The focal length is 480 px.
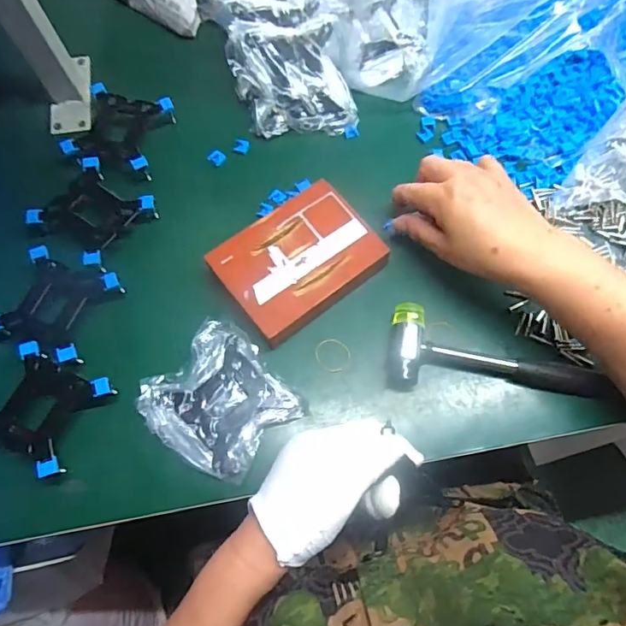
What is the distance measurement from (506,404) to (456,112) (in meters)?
0.32

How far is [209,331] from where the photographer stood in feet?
1.45

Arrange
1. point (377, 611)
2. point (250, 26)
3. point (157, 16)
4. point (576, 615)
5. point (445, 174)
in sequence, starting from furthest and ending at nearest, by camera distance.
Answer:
point (157, 16)
point (250, 26)
point (445, 174)
point (377, 611)
point (576, 615)

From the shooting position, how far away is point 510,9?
1.763 ft

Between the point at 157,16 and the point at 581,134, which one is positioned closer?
the point at 581,134

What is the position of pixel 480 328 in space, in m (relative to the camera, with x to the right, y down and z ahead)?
(0.158, 0.016, 0.445)

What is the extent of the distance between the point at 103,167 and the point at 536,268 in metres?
0.42

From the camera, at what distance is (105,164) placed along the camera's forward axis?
50.6 cm

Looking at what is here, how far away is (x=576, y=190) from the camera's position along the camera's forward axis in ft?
1.59

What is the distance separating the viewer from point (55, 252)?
472mm

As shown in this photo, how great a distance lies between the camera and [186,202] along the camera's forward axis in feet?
1.68

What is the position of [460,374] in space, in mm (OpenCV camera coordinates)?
(135, 56, 428)

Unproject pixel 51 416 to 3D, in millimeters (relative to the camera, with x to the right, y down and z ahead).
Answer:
(-218, 88, 419)

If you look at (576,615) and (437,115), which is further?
(437,115)

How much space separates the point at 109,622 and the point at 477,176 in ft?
3.19

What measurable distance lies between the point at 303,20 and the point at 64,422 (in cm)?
44.8

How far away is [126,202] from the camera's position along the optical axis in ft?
1.62

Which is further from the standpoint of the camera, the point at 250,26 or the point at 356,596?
the point at 250,26

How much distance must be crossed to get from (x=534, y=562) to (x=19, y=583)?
2.467 ft

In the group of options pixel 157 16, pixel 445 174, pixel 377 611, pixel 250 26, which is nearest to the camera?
pixel 377 611

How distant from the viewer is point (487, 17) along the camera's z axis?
21.39 inches

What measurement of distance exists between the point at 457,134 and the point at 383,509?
15.48 inches

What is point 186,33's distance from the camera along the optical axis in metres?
0.59
